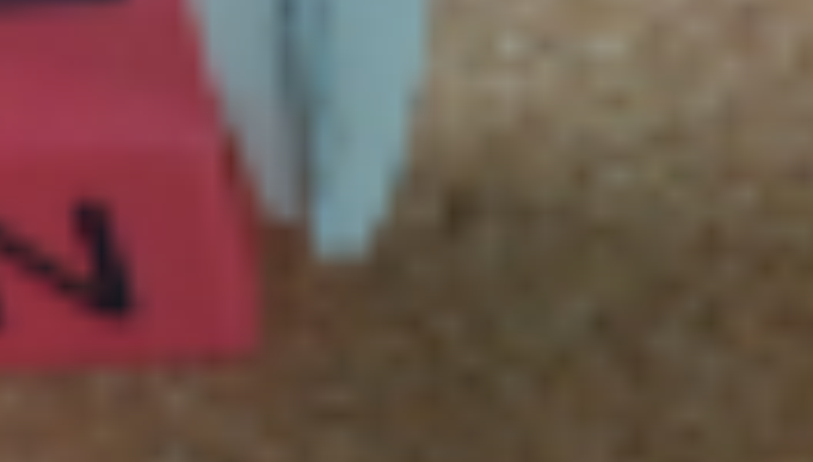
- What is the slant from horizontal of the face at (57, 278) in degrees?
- 89°
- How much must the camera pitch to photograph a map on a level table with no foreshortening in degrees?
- 32°
